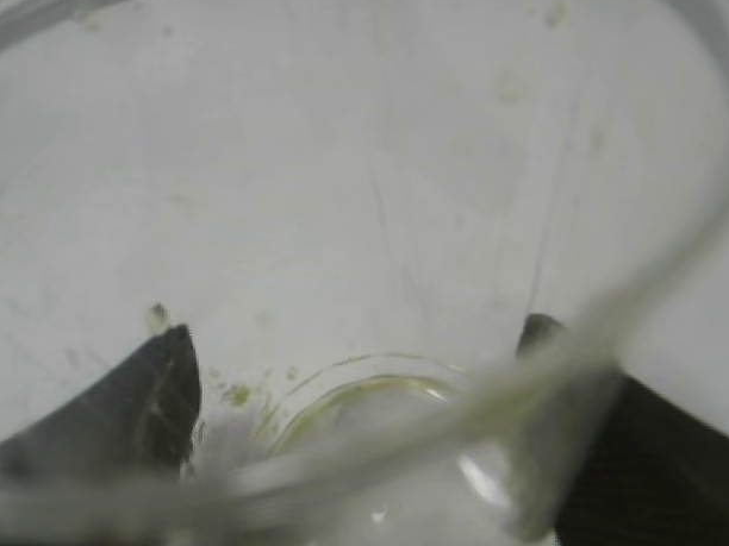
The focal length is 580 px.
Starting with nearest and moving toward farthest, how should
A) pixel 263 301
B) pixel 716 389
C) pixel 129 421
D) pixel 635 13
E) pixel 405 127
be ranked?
pixel 129 421 < pixel 716 389 < pixel 263 301 < pixel 405 127 < pixel 635 13

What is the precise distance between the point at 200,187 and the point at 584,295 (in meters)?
0.12

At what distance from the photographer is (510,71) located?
20.6 cm

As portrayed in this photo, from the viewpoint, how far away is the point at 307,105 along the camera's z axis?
0.21 m

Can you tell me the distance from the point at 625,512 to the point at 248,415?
0.08m

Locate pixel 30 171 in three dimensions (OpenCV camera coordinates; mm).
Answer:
(-120, -36, 210)

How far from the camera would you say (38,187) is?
20.2cm

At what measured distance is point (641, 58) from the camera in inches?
7.82

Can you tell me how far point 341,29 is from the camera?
0.817ft

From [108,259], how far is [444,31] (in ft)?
0.51

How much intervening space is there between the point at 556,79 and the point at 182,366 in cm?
15.8

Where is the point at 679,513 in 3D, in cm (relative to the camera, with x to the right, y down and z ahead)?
(3.7, 2.8, 7.0)

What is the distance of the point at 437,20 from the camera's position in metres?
0.24

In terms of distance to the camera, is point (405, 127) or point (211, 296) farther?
point (405, 127)

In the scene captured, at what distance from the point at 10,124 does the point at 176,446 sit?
19.1 centimetres

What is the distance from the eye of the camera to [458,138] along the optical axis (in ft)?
0.61

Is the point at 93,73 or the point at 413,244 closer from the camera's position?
the point at 413,244

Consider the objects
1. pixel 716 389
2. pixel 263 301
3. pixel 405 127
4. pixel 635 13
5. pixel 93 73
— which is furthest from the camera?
pixel 93 73

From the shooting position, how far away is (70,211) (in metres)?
0.19

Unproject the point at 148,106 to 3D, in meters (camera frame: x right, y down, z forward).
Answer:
(-0.085, -0.066, 0.229)

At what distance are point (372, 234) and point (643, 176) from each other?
3.00 inches

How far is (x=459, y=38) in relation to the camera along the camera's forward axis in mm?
228

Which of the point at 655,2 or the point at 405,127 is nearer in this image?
the point at 405,127
